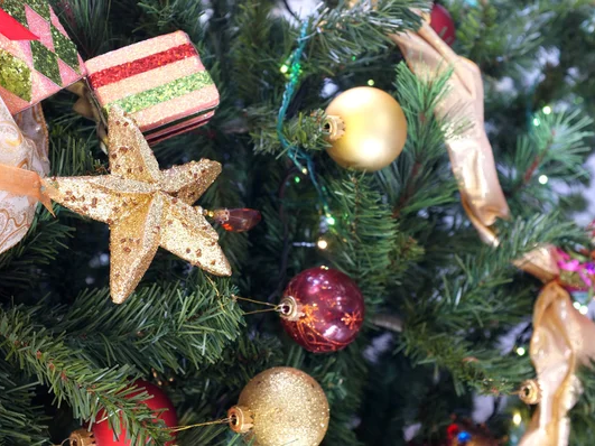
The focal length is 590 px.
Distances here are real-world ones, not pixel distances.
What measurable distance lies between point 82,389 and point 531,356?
43 centimetres

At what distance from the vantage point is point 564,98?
775mm

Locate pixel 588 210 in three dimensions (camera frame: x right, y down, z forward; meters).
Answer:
(0.50, -0.02, 1.02)

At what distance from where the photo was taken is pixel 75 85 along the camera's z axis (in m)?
0.45

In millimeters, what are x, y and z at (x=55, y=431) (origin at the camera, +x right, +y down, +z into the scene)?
(-197, 170, 475)

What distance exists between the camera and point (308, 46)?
533 mm

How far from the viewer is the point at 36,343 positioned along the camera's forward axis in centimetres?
38

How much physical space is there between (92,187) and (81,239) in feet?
0.52

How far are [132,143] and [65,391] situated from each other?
168 mm

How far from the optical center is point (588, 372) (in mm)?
575

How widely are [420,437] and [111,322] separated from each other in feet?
1.35

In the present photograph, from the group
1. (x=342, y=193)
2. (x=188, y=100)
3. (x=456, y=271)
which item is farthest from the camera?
(x=456, y=271)

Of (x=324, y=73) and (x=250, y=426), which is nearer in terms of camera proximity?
(x=250, y=426)

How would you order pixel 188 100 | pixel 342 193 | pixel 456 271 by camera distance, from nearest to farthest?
pixel 188 100 < pixel 342 193 < pixel 456 271

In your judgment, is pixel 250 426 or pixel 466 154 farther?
pixel 466 154

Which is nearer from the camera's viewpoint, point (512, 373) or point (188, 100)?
point (188, 100)

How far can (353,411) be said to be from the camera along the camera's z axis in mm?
660

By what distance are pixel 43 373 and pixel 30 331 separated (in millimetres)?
32

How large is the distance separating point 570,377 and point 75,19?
556 mm

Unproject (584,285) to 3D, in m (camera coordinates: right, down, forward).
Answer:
(0.29, 0.06, 0.61)

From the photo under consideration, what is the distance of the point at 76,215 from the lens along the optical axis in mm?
466

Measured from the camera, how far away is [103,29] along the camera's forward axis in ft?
1.58

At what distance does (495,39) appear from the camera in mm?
695
